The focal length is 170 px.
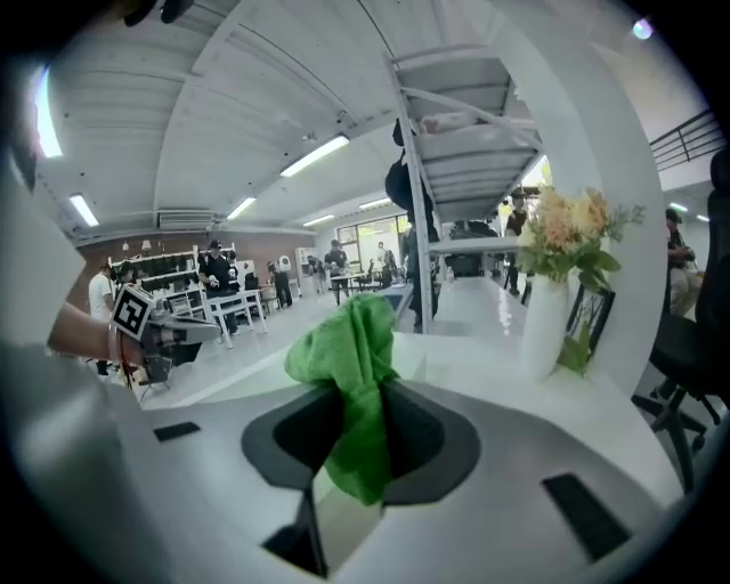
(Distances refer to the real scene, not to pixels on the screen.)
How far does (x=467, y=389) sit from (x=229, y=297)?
10.079 ft

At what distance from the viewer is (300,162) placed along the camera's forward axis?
1.964m

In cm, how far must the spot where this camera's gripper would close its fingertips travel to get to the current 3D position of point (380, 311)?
4.4

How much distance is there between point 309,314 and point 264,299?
137.6 centimetres

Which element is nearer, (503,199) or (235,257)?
(503,199)

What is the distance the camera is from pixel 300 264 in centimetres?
492.2

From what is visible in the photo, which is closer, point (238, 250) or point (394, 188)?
point (394, 188)

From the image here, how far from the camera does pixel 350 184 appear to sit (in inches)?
142.63

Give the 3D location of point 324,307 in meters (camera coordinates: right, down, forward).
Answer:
(-1.063, 0.369, 4.134)

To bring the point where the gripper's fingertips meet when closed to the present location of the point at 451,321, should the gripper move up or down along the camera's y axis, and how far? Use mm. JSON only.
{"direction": "down", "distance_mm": 102}

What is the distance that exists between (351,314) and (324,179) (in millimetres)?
4079

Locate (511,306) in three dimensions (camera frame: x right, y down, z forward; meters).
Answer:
(0.950, 0.091, 0.930)

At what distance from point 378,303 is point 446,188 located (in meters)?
1.273

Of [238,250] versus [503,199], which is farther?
[238,250]

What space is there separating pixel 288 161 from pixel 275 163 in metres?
0.222

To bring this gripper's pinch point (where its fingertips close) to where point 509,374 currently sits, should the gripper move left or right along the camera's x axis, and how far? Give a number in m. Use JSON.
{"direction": "right", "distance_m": 0.280}

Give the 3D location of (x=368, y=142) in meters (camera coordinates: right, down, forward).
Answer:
(0.023, -2.416, 2.217)

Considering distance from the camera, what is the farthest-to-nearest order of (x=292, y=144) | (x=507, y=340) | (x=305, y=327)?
(x=305, y=327), (x=292, y=144), (x=507, y=340)

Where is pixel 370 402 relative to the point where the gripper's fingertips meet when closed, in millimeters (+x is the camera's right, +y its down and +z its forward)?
(9, 15, -11)

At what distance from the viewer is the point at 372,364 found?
0.347 feet

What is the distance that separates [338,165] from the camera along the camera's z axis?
281.7 centimetres

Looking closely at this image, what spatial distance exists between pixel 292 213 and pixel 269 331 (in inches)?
145.62

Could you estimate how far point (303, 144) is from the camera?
2.013 metres

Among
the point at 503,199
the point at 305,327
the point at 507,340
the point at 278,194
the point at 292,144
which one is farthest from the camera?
the point at 278,194

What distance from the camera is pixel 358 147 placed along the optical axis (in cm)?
234.1

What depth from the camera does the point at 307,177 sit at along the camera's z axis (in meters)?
3.009

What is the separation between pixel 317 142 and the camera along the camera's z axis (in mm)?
2006
